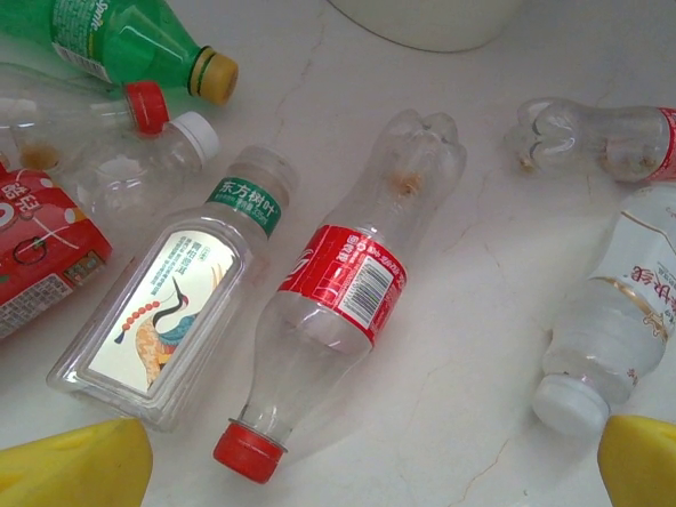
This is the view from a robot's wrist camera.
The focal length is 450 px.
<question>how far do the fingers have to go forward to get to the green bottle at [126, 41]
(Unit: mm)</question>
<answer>~217 mm.</answer>
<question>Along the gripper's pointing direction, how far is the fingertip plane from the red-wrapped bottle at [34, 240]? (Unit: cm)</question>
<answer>~11.2 cm.</answer>
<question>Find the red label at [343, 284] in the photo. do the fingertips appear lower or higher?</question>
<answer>Lower.</answer>
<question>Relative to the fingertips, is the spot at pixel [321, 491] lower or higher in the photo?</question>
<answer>Lower.</answer>
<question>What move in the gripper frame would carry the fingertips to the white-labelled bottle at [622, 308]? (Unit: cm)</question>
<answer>Right: 15.2 cm / down: 6.3 cm / forward: 16.4 cm.</answer>
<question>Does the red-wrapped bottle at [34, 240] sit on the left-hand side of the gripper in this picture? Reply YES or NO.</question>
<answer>YES.</answer>
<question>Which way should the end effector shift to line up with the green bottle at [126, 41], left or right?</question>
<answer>Left.</answer>
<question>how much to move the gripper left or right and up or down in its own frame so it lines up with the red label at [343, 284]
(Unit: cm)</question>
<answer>Left: 1.4 cm / down: 3.0 cm.</answer>
